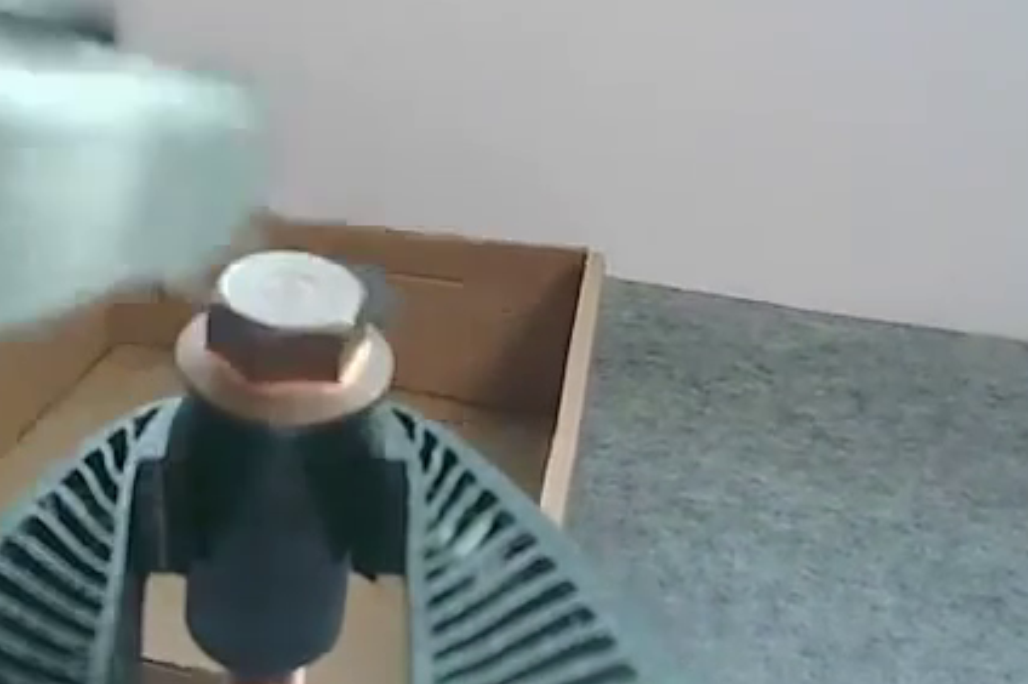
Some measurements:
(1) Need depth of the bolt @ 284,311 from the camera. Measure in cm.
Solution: 11
